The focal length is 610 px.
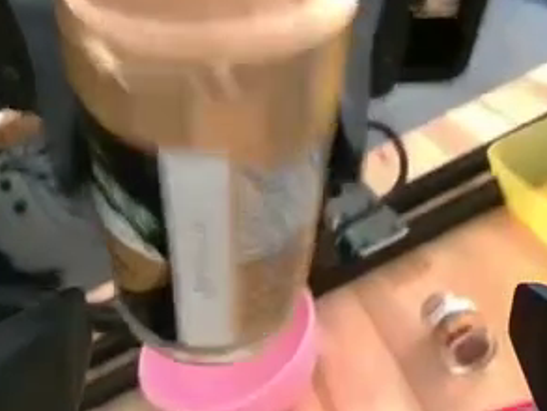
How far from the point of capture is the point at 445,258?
1.825 feet

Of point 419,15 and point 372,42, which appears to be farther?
point 419,15

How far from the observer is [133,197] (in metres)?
0.116

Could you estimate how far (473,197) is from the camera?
587 mm

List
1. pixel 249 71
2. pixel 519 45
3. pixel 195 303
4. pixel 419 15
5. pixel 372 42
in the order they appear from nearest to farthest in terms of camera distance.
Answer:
1. pixel 249 71
2. pixel 195 303
3. pixel 372 42
4. pixel 419 15
5. pixel 519 45

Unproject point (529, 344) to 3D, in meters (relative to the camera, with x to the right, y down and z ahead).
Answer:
(0.047, 0.026, 0.112)

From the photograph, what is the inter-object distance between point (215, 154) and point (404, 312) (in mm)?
445

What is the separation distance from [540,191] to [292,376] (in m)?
0.308

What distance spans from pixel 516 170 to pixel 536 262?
9.8cm

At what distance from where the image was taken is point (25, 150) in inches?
61.77

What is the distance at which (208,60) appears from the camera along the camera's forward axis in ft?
0.324

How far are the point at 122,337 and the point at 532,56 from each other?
7.370ft

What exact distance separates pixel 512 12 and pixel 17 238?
2444 mm

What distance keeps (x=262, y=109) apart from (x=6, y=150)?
5.390 feet

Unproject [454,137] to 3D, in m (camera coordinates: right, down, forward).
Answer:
(0.205, -0.077, 0.700)

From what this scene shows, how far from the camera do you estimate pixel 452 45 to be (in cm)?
21.0

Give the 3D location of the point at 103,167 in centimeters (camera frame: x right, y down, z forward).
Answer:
(-3.3, -0.7, 11.6)

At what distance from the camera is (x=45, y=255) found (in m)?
2.519

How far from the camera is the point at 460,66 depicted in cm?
21.3

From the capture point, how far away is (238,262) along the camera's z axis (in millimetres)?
124

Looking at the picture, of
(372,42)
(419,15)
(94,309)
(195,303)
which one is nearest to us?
(195,303)

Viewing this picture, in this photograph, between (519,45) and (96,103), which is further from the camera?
(519,45)
